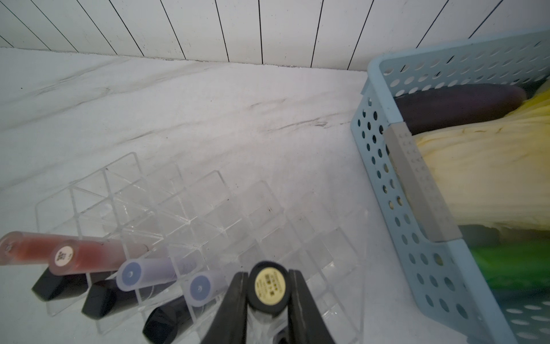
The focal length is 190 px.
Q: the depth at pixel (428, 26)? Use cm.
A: The camera is 23.1 centimetres from pixel (428, 26).
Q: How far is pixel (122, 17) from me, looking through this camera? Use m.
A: Around 0.280 metres.
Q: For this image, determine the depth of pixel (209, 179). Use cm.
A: It's about 22.8 centimetres away.
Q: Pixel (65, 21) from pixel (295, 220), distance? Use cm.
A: About 44.1 centimetres.
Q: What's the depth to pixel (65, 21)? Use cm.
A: Maybe 29.5 centimetres.
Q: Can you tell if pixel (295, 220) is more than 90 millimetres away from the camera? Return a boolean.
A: true
